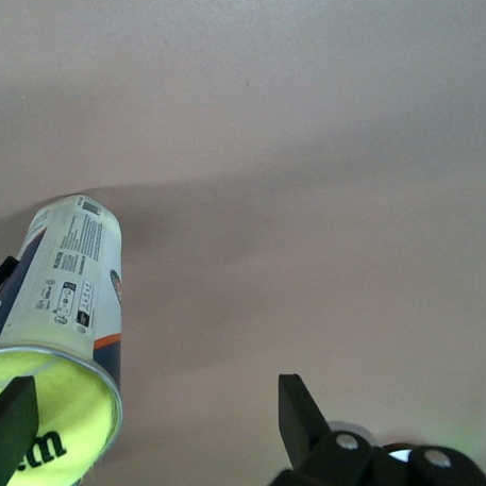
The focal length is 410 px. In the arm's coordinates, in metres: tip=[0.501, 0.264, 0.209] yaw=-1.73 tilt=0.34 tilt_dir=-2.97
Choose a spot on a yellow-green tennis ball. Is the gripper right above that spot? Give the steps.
Yellow-green tennis ball: pixel (74, 401)
Where the gripper would land: (141, 199)
Gap right in the picture ≈ -0.034 m
Gap up in the picture ≈ -0.010 m
Picture right, in the arm's axes = (cos(yaw), sin(yaw)) = (cos(-1.73), sin(-1.73)) = (-0.159, -0.987)
Picture up, in the arm's axes = (-sin(yaw), cos(yaw)) = (0.987, -0.159)
Move = gap right × picture right + gap up × picture up = -0.034 × (-0.159, -0.987) + (-0.010) × (0.987, -0.159) = (-0.004, 0.035) m
New position = tip + move = (0.501, 0.264) + (-0.004, 0.035) = (0.497, 0.299) m
Length of the move = √((-0.004)² + 0.035²) = 0.035 m
Lined up (within 0.02 m)? 0.035 ≥ 0.02, so no
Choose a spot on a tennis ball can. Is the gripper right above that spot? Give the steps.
Tennis ball can: pixel (49, 327)
Where the gripper would land: (141, 199)
Gap right in the picture ≈ -0.044 m
Gap up in the picture ≈ 0.014 m, after correcting for the viewing angle (in raw pixels, the point is below the landing spot)
Picture right, in the arm's axes = (cos(yaw), sin(yaw)) = (cos(-1.73), sin(-1.73)) = (-0.159, -0.987)
Picture up, in the arm's axes = (-sin(yaw), cos(yaw)) = (0.987, -0.159)
Move = gap right × picture right + gap up × picture up = -0.044 × (-0.159, -0.987) + 0.014 × (0.987, -0.159) = (0.021, 0.041) m
New position = tip + move = (0.501, 0.264) + (0.021, 0.041) = (0.522, 0.305) m
Length of the move = √(0.021² + 0.041²) = 0.046 m
Lined up (within 0.02 m)? 0.046 ≥ 0.02, so no
